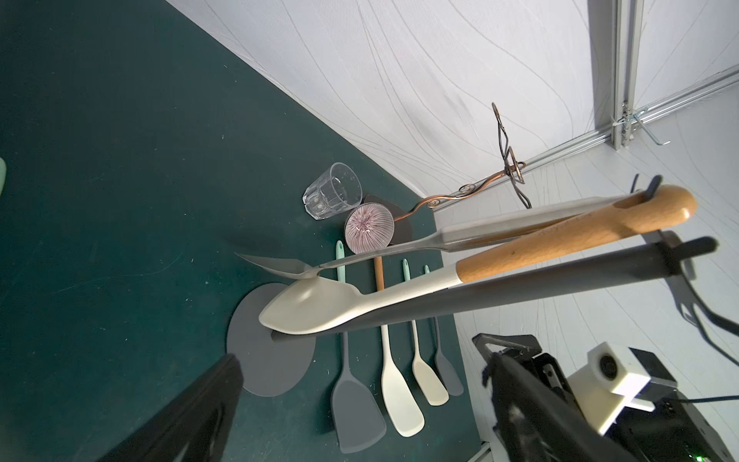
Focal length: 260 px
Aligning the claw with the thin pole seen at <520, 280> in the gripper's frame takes 109 mm to the right and 28 mm down.
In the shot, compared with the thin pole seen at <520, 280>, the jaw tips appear lower.
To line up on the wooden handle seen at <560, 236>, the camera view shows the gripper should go up.
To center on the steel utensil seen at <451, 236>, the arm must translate right.
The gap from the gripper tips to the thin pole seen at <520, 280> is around 140 mm.
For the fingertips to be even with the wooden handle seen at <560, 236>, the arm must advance 73 mm.
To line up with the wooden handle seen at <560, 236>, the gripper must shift right.
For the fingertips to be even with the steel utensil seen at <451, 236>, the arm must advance 121 mm.
